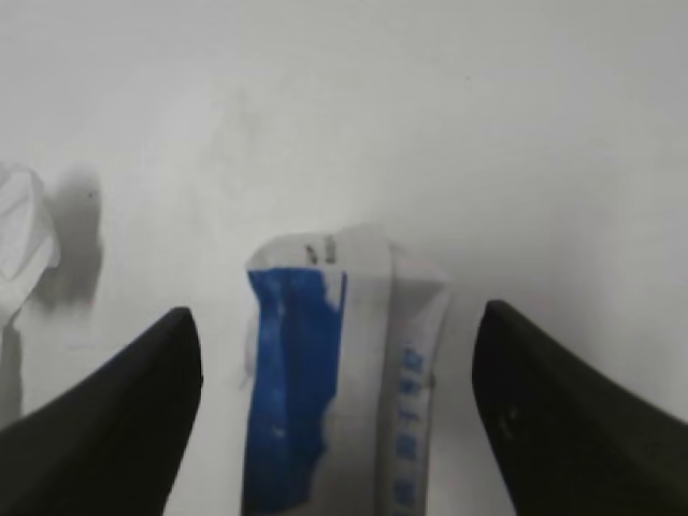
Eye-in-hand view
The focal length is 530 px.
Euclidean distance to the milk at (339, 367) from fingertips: 41 mm
